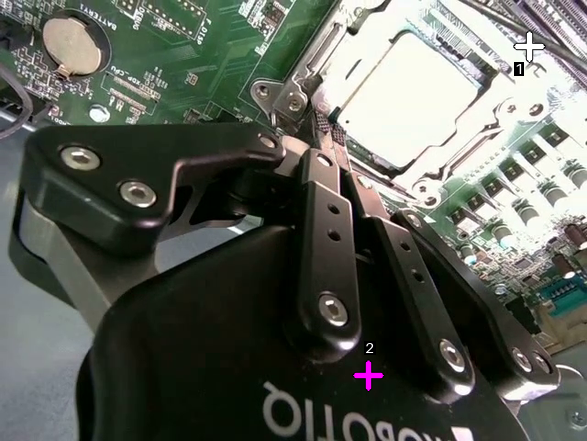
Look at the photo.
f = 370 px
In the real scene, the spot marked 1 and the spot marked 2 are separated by 0.129m, point to point.
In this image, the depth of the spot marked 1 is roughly 0.128m.
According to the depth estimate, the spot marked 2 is 0.071m from the camera.
